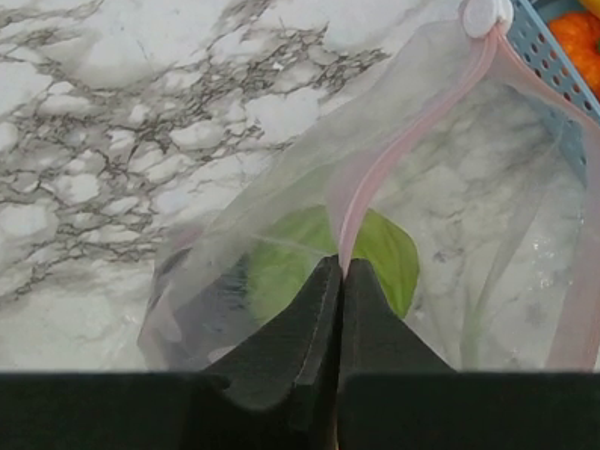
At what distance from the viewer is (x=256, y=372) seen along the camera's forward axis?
8.0cm

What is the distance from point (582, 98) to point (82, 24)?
383 millimetres

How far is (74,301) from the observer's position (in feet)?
1.426

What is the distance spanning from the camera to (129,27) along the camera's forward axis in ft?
1.572

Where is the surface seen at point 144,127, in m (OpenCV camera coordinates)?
(-0.116, -0.074, 0.462)

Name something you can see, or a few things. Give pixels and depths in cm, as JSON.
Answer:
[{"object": "bag", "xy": [529, 198], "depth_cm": 45.2}]

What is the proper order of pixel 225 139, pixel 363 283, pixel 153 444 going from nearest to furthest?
pixel 153 444 < pixel 363 283 < pixel 225 139

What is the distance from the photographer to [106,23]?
48.0 cm

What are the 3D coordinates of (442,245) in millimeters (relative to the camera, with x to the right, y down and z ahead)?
(108, 16, 444)

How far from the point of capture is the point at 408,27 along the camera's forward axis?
482 millimetres

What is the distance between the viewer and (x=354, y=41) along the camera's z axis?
0.479 m

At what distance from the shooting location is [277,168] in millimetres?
441

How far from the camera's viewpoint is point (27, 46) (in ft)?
1.559

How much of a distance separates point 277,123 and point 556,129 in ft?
0.744

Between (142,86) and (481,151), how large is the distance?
270 mm

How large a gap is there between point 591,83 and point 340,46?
199mm

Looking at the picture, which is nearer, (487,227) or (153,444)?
(153,444)

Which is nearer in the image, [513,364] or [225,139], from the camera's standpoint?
[513,364]
